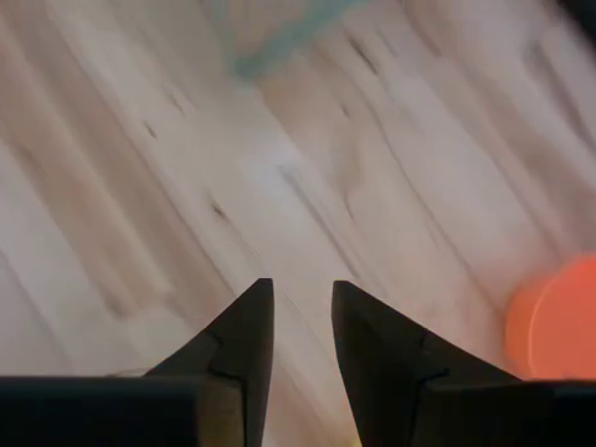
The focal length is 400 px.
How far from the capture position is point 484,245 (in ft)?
0.984

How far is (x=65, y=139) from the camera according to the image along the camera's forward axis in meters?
0.282

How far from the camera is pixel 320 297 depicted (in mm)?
287

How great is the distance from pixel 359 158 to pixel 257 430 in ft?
0.805

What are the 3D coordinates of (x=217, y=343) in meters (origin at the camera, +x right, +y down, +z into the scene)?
(-0.014, 0.021, 0.068)

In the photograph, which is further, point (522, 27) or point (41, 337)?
point (522, 27)

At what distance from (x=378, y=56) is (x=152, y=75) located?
0.553ft

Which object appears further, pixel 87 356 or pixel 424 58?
pixel 424 58

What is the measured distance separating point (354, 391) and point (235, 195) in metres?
0.216

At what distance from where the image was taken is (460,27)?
0.313m

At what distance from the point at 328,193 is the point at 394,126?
70mm

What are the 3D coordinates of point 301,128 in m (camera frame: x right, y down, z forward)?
(0.002, -0.070, 0.297)

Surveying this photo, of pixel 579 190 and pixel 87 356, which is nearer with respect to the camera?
pixel 87 356

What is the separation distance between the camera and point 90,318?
0.273m

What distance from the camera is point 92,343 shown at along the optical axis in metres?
0.272

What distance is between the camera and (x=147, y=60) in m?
0.292

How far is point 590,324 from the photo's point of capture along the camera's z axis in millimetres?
300

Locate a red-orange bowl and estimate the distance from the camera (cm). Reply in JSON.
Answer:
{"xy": [585, 329], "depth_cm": 30.0}
